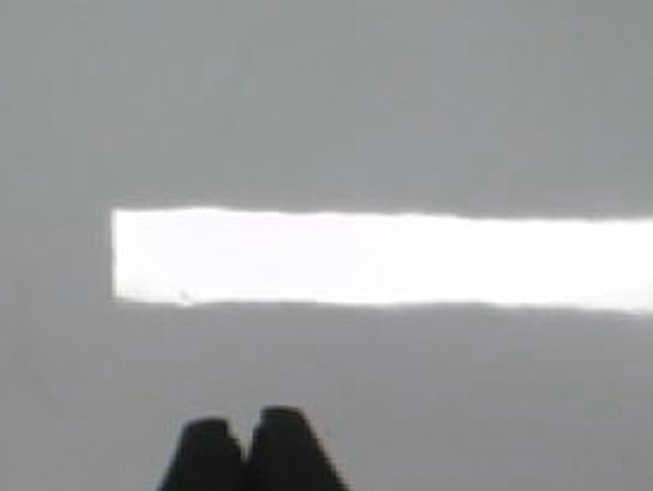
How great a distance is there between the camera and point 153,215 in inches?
13.43

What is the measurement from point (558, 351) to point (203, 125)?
0.122 m

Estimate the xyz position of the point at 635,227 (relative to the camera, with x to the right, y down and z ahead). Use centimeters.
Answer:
(8.9, -0.5, 34.4)

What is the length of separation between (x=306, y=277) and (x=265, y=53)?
0.073 m

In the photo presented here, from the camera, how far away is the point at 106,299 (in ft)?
1.095

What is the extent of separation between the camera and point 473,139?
13.82 inches

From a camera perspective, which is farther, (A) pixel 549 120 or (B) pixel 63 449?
(A) pixel 549 120

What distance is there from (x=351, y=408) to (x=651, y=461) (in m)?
0.081

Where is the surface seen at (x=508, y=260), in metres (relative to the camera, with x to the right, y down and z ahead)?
(0.052, 0.004, 0.340)

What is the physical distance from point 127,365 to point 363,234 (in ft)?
0.255

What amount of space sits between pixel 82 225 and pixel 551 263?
0.137 metres

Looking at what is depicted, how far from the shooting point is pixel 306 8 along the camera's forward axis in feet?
1.189

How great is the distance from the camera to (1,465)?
31.9 centimetres

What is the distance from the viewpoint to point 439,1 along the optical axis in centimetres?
36.5

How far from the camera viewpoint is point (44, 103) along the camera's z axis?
35.1cm

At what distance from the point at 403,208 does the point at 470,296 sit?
3.2cm

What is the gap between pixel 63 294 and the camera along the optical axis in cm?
33.4

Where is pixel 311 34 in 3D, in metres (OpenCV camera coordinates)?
(-0.005, -0.066, 0.360)

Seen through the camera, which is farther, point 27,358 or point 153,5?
point 153,5

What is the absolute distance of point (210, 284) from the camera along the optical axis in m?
0.336

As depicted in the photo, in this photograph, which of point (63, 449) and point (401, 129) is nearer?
point (63, 449)
